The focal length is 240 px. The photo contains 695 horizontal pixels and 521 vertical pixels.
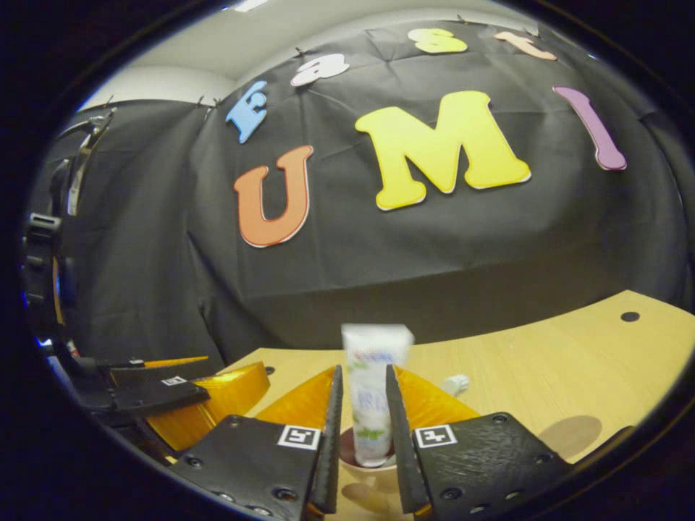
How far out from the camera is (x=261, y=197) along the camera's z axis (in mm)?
661

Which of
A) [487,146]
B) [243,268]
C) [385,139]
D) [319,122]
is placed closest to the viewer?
[487,146]

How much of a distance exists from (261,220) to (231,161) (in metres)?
0.358

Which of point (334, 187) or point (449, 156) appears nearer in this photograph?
point (449, 156)

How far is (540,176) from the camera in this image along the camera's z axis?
32.6 cm

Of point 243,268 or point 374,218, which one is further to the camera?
point 243,268

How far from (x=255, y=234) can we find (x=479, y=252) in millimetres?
604

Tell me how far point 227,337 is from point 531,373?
3.063 feet

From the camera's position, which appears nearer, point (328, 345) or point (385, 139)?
point (385, 139)

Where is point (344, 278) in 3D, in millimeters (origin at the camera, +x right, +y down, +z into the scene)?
(-8, 47, 539)

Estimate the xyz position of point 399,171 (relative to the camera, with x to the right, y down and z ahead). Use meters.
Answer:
(0.114, -0.232, 0.485)

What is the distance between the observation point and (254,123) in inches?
26.79

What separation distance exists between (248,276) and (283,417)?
668 mm

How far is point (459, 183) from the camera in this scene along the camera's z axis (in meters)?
0.426

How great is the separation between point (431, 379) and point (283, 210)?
586 mm

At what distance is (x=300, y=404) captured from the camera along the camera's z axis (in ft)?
0.288

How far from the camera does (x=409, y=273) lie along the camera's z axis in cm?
47.8

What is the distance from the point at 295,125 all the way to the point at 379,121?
29.3 cm

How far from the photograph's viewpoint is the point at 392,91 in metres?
0.463

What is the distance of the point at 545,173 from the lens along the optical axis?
0.317 m

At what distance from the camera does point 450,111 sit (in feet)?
1.313

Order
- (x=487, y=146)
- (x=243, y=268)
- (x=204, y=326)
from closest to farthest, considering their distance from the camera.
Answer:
(x=487, y=146)
(x=243, y=268)
(x=204, y=326)

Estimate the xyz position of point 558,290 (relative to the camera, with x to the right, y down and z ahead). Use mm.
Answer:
(459, 72, 344)
